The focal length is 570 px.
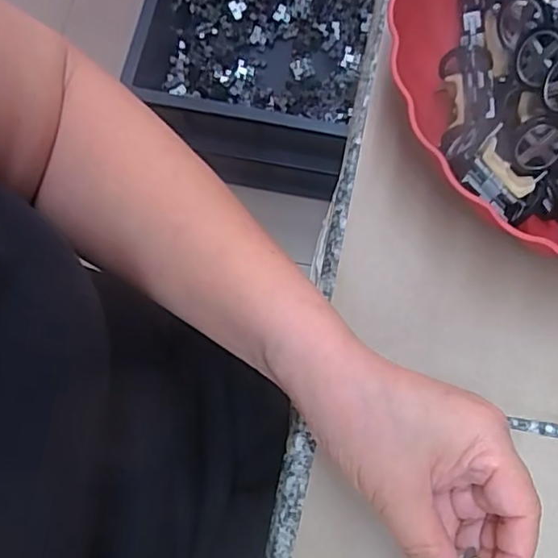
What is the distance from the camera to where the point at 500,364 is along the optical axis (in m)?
0.283

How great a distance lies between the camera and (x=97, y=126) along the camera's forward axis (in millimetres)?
302

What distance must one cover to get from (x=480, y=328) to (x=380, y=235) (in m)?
0.074

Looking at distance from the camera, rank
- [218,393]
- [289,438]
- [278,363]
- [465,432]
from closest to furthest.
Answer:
1. [465,432]
2. [278,363]
3. [289,438]
4. [218,393]

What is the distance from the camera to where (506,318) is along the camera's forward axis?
0.957ft

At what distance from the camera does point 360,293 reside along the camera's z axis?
30.4 cm

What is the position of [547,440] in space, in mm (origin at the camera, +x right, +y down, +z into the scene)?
(137, 83, 267)

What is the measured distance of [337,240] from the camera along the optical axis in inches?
12.52

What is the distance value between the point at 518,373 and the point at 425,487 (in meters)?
0.097

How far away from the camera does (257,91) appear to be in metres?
1.121

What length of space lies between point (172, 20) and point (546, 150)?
103.5cm

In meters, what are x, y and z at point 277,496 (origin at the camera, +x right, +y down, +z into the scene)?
(0.000, 0.111, 0.276)

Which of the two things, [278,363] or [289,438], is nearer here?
[278,363]

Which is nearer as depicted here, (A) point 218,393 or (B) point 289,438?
(B) point 289,438

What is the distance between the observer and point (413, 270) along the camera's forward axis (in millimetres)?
306

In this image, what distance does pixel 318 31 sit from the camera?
3.759 feet

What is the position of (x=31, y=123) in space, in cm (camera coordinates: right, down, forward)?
(-10.6, -6.4, 28.3)

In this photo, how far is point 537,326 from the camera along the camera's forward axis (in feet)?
0.945

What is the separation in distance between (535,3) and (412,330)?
0.543ft

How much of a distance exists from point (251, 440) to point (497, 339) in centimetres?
19.0

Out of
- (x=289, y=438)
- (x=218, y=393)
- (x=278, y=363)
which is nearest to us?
(x=278, y=363)

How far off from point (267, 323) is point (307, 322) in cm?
1.8
